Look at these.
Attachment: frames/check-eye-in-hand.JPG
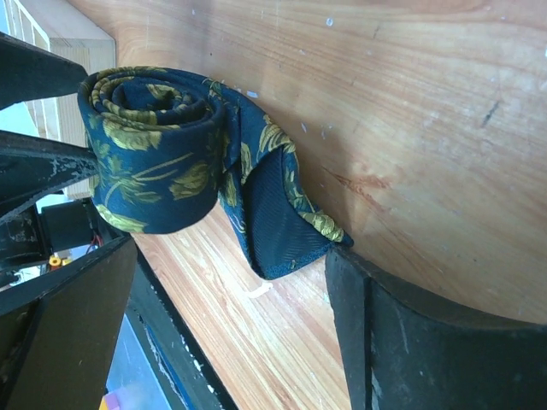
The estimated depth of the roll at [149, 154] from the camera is one hundred forty-one millimetres.
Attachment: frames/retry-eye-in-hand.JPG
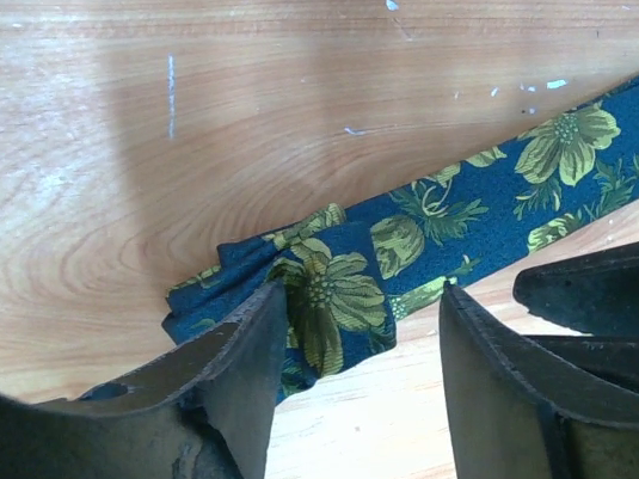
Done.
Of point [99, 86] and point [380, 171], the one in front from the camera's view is point [99, 86].
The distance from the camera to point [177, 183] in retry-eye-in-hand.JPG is one hundred fifty-seven millimetres.
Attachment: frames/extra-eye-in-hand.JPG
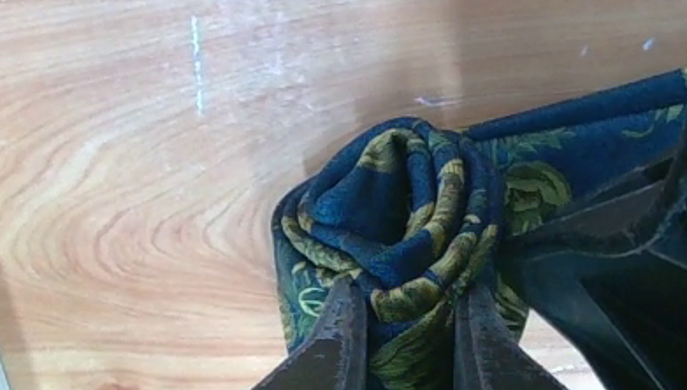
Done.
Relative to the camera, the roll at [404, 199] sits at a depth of one hundred fifty-two millimetres.
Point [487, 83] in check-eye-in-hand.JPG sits ninety-nine millimetres from the camera.
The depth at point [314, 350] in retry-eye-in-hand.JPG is one hundred forty-seven millimetres.
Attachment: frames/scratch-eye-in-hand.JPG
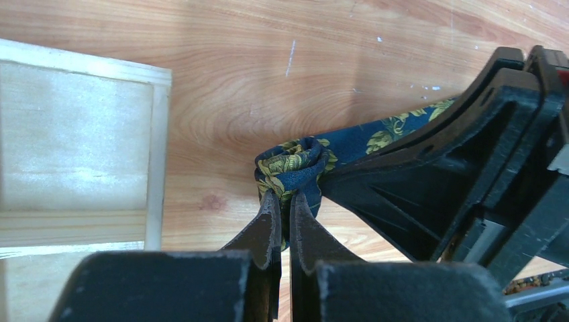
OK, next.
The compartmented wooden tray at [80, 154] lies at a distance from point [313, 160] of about one hundred twenty-two millimetres.
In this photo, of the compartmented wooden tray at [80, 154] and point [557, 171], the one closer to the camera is point [557, 171].
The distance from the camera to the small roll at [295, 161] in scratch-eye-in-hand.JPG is one hundred forty-seven millimetres.
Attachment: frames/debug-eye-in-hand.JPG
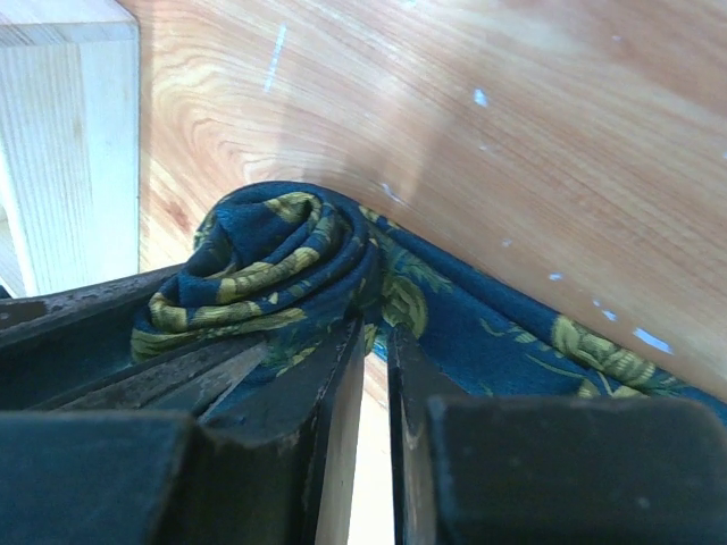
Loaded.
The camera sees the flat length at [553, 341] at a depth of one hundred twenty-three millimetres.
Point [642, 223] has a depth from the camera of one hundred two millimetres.
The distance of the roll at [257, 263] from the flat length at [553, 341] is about seventy-eight millimetres.
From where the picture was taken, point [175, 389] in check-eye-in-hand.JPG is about three hundred fifty-nine millimetres away.
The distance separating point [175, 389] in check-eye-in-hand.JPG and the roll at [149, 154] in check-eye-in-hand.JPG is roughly three hundred four millimetres.
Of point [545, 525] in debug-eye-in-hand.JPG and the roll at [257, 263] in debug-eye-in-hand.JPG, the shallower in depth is point [545, 525] in debug-eye-in-hand.JPG.
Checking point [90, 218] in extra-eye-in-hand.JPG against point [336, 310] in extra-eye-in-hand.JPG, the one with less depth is point [336, 310] in extra-eye-in-hand.JPG.
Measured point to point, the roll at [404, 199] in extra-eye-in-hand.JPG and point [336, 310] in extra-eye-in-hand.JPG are thirty-five millimetres apart.
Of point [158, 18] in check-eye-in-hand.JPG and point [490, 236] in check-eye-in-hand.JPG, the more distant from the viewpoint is point [158, 18] in check-eye-in-hand.JPG.
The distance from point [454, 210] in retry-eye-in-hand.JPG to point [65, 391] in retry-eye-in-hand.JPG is one hundred thirty-seven millimetres.
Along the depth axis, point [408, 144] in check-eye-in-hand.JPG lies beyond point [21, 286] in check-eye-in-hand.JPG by twenty-eight millimetres.
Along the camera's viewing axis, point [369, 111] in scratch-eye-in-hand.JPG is two hundred eighteen millimetres out.
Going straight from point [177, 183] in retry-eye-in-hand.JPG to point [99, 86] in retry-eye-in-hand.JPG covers thirty-three millimetres.
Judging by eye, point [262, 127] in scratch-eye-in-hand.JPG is one hundred eighty-eight millimetres from the camera.
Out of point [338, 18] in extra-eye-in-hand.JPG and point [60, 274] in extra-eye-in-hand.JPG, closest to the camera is point [338, 18] in extra-eye-in-hand.JPG.
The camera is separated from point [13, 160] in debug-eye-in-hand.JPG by one hundred eighty-nine millimetres.
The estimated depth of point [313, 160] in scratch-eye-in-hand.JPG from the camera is one hundred fifty-eight millimetres.
